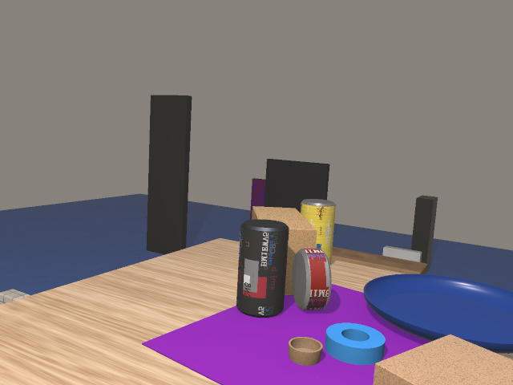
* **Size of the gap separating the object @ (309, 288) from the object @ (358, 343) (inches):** 2.2
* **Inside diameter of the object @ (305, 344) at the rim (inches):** 1.3
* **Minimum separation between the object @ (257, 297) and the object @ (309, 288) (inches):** 0.8
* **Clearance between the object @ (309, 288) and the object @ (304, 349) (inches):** 3.6
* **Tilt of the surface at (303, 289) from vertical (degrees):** 1
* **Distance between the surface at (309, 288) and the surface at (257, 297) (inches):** 2.8
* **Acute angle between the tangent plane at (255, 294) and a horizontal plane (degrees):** 90
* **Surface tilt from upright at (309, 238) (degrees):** 0
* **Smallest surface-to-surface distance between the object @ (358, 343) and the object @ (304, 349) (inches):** 0.5
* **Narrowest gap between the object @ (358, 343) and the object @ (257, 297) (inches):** 3.4
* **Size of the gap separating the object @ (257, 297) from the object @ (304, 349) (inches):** 3.6
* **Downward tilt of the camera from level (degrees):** 7
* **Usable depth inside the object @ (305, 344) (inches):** 0.5
